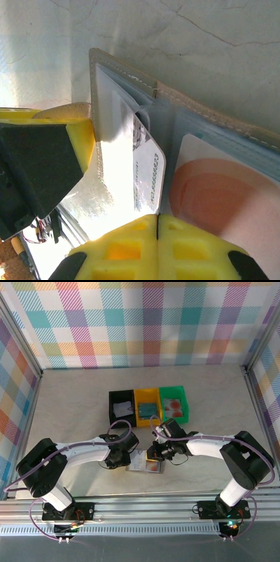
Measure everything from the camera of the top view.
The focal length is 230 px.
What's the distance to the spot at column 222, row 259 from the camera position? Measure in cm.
Around 5.8 centimeters.
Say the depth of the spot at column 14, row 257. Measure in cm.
About 67.1 centimeters from the camera.
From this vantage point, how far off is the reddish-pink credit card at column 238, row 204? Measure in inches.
Approximately 3.3 inches.
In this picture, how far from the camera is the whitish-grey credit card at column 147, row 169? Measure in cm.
11.1 centimeters or so.
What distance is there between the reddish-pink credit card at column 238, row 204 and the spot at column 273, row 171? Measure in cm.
approx 2.0 centimeters
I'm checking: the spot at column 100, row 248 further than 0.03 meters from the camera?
yes
